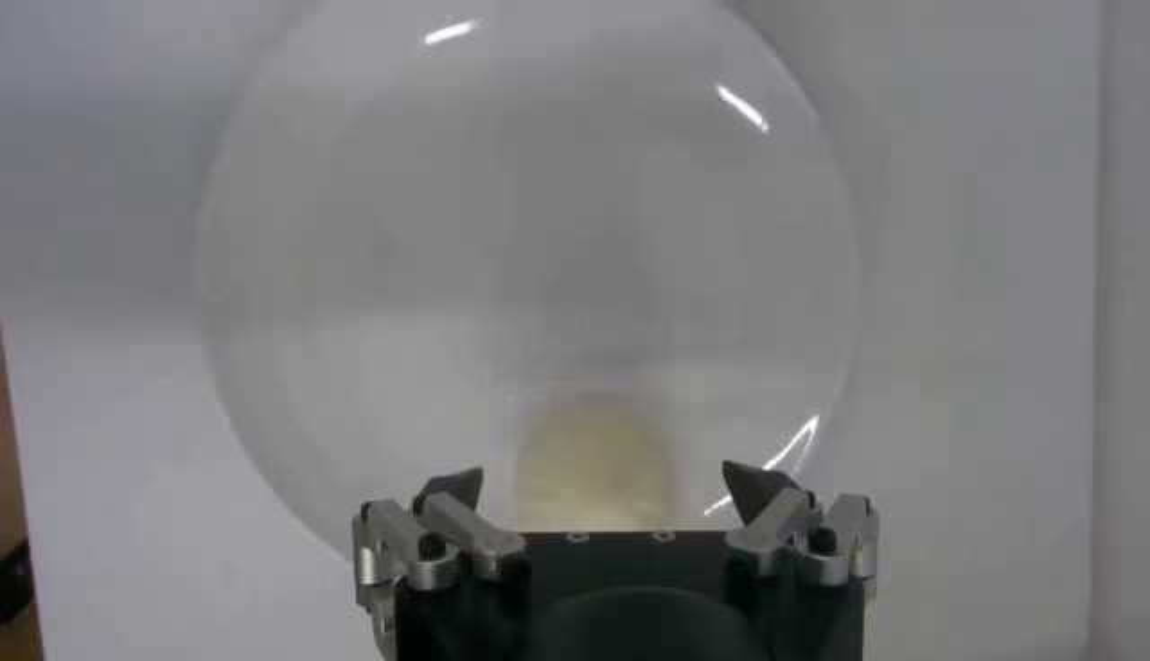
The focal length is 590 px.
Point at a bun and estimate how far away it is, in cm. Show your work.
Location: (595, 464)
Opposite edges: (516, 465), (672, 465)
Span in pixels = 672 - 516 = 156 px
Actual span ≈ 8.3 cm
Depth = focal length · actual span / span in pixels = 590 · 8.3 / 156 = 31.4 cm
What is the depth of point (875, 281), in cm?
33.3
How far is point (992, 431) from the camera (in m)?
0.357
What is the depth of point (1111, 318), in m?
0.363
